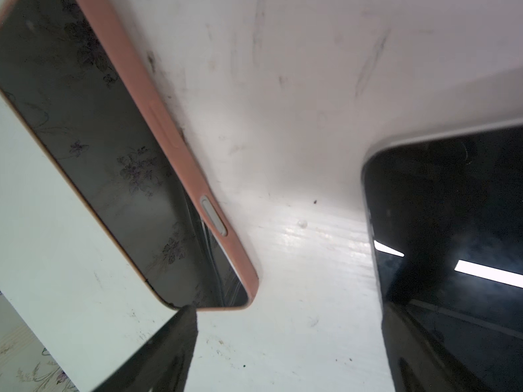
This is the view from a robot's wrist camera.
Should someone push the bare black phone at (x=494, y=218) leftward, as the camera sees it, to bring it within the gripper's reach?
yes
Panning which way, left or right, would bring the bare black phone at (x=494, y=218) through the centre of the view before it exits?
right
